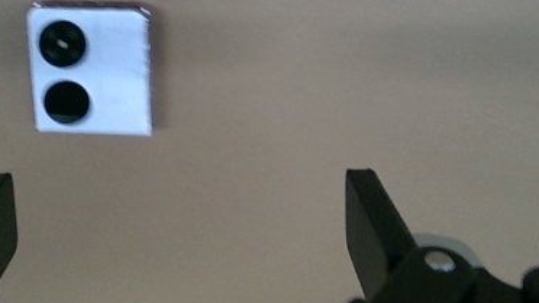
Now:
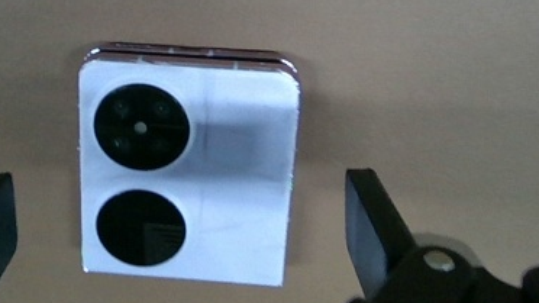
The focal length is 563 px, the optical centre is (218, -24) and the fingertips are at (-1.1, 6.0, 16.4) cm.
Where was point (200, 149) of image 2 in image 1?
[95, 56]
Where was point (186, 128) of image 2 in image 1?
[86, 44]
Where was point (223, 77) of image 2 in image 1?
[104, 15]
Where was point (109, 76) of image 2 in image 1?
[43, 16]
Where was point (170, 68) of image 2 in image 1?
[77, 11]
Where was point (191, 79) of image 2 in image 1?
[88, 17]
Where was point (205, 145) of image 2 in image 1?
[97, 53]
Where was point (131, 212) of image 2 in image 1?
[61, 93]
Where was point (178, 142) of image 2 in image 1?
[83, 52]
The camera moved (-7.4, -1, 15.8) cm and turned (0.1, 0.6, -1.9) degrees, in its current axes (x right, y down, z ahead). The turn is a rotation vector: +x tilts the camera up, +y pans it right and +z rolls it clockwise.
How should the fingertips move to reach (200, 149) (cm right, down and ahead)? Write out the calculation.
In image 1: (95, 56)
Lens distortion: small
Corrected for the turn = (95, 56) rotated by (-0.1, -0.6, 1.9) degrees = (86, 53)
Disparity in x = 86 - 200 = -114 px
Pixels from centre = 86 - 218 = -132 px
Depth = (focal length * move right - pixels from centre * move ahead) / disparity = (563 * (-7.4) - (-132) * 15.8) / (-114) = (-4166.2 - (-2085.6)) / (-114) = -2080.6 / (-114) = 18.3 cm
Right of the camera = (x - centre x) * depth / focal length = (200 - 218) * 18.3 / 563 = -0.6 cm
Down from the camera = (y - centre y) * depth / focal length = (149 - (-24)) * 18.3 / 563 = 5.6 cm
Offset = (right, down, depth) - fingertips = (-0.6, 5.6, 18.3) - (-1.1, 6.0, 16.4) = (0.5, -0.4, 1.9) cm
Would closing now pinch that exact spot? no
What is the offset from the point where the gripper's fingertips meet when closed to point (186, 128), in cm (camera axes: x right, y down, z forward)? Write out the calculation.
In image 1: (86, 44)
Lens distortion: small
Corrected for the turn = (86, 44) rotated by (-0.1, -0.6, 1.9) degrees = (78, 41)
Disparity in x = 78 - 186 = -108 px
Pixels from centre = 78 - 218 = -140 px
Depth = (focal length * move right - pixels from centre * move ahead) / disparity = (563 * (-7.4) - (-140) * 15.8) / (-108) = (-4166.2 - (-2212)) / (-108) = -1954.2 / (-108) = 18.1 cm
Right of the camera = (x - centre x) * depth / focal length = (186 - 218) * 18.1 / 563 = -1.0 cm
Down from the camera = (y - centre y) * depth / focal length = (128 - (-24)) * 18.1 / 563 = 4.9 cm
Offset = (right, down, depth) - fingertips = (-1.0, 4.9, 18.1) - (-1.1, 6.0, 16.4) = (0.1, -1.1, 1.7) cm
Would closing now pinch that exact spot? no
